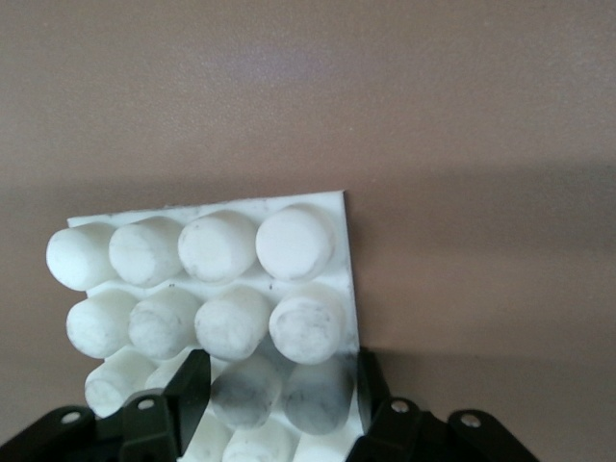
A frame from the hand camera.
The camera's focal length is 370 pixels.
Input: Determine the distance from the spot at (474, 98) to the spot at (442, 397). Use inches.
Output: approx. 5 inches
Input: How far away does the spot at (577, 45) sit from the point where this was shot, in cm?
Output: approx. 11 centimetres
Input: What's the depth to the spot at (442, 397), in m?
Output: approx. 0.15 metres
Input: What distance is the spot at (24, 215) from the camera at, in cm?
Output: approx. 18 centimetres
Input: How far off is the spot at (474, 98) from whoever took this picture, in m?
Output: approx. 0.12 metres
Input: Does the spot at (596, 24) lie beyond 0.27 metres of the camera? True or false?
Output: false
